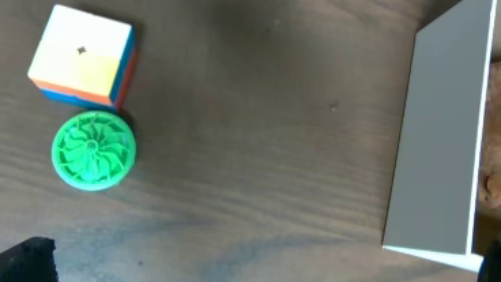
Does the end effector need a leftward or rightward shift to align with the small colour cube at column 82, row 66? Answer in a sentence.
In the photo, the small colour cube at column 82, row 66 is found to the left of the gripper.
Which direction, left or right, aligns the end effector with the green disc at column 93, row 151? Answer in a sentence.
Horizontally, the green disc at column 93, row 151 is offset from the gripper to the left.
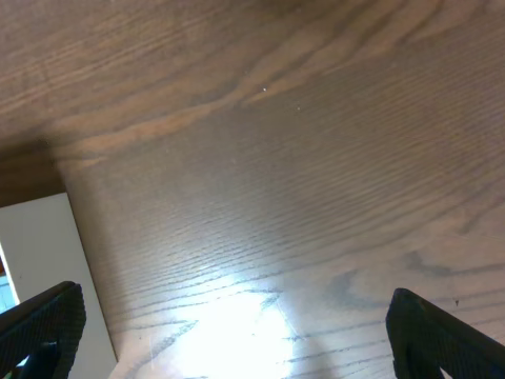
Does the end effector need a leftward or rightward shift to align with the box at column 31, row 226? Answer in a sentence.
In the photo, the box at column 31, row 226 is found to the left of the gripper.
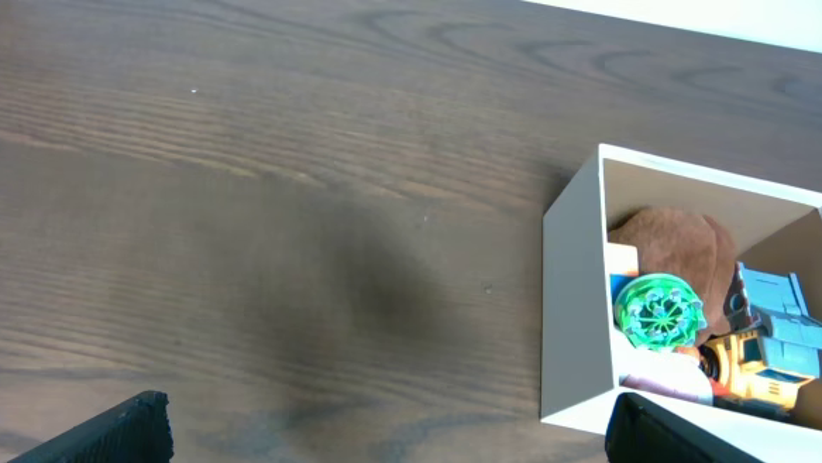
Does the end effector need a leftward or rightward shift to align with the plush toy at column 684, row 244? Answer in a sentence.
In the photo, the plush toy at column 684, row 244 is found to the right of the gripper.
